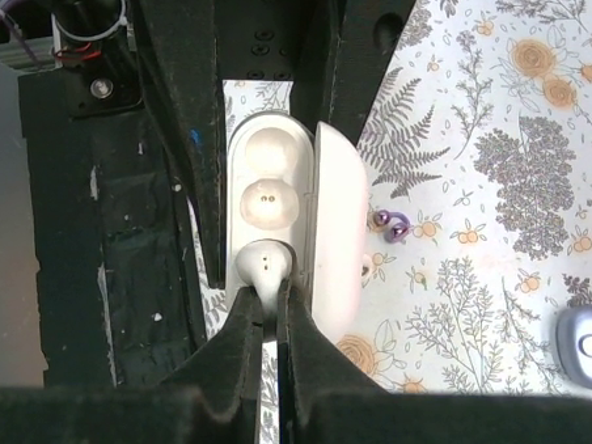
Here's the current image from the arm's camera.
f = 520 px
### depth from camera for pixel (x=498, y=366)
40.8 cm

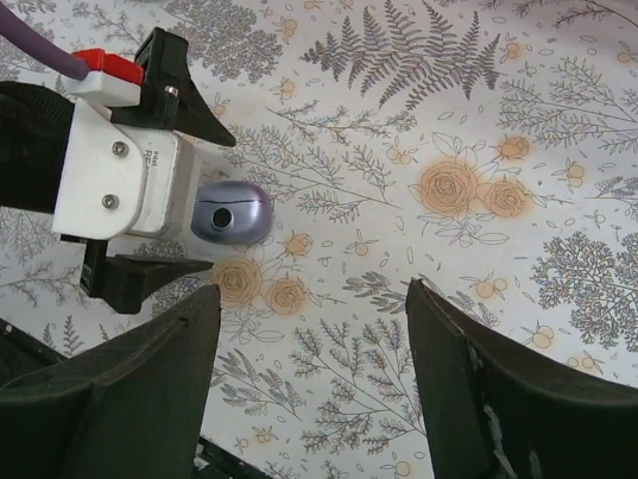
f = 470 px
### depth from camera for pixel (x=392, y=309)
32.7 cm

